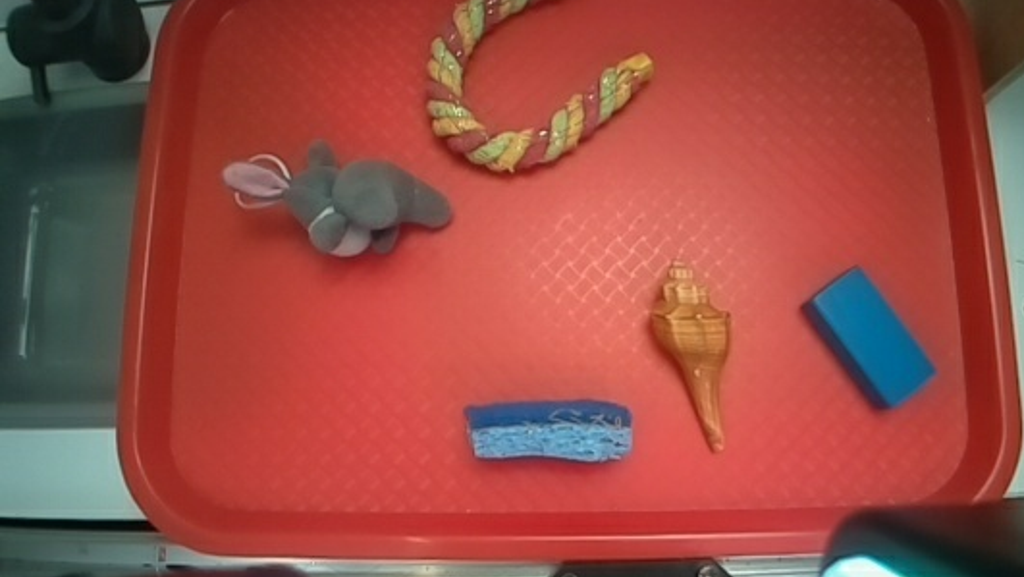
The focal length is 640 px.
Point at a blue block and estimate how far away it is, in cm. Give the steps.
Location: (868, 338)
Opposite edges: (842, 361), (899, 318)
Size in the image = sqrt((899 - 842)**2 + (361 - 318)**2) = 71 px
Real size ~ 3.7 cm
Depth = focal length * real size / size in the image = 640 * 3.7 / 71 = 33.4 cm
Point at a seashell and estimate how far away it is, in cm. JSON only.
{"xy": [693, 350], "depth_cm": 31.8}
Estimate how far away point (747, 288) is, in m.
0.340
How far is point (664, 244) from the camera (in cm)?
34.2
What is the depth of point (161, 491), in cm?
31.9
